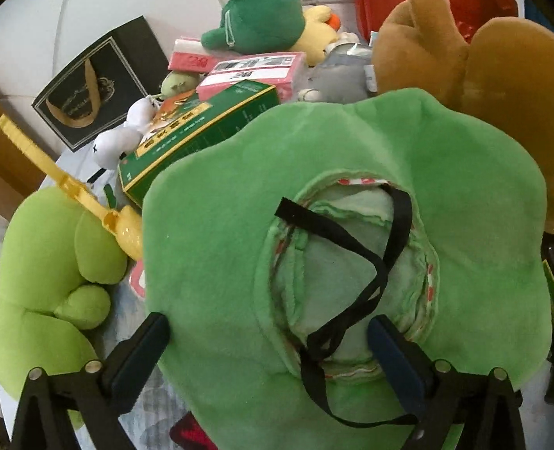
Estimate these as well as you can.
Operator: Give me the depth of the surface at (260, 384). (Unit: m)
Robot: About 0.076 m.
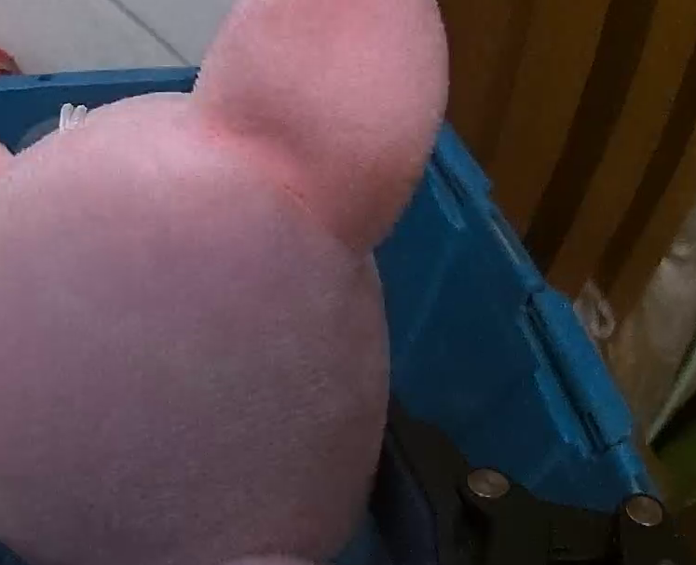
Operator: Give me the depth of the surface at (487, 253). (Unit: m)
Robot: About 0.217 m.
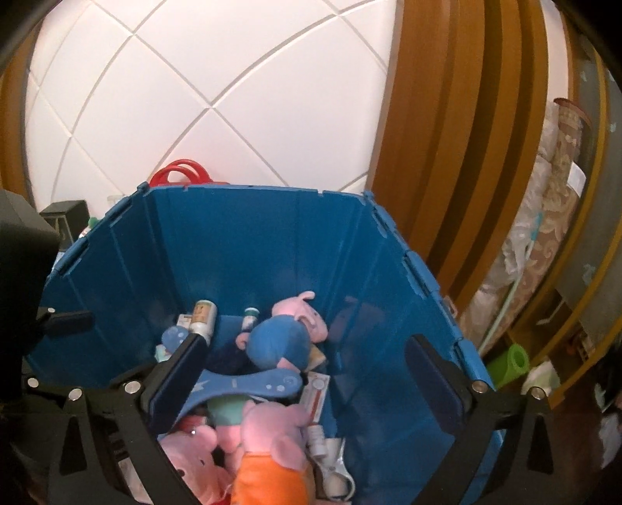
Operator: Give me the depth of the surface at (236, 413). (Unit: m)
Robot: About 0.266 m.
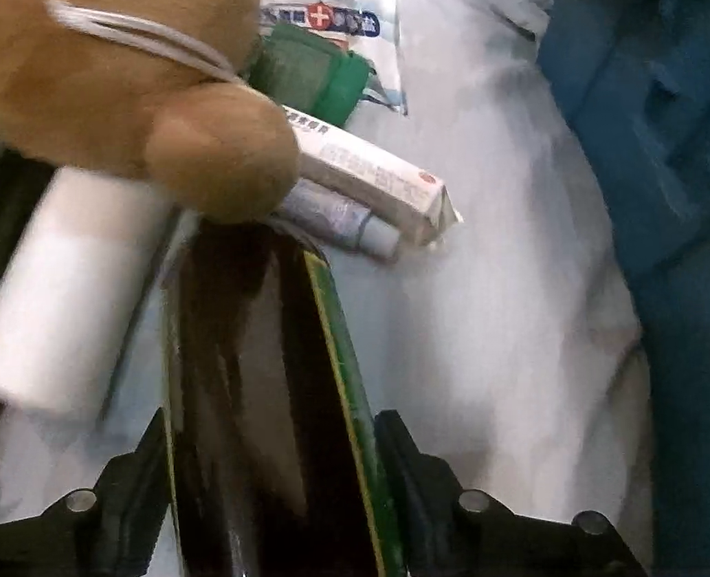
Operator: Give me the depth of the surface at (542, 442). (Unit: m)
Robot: About 0.133 m.
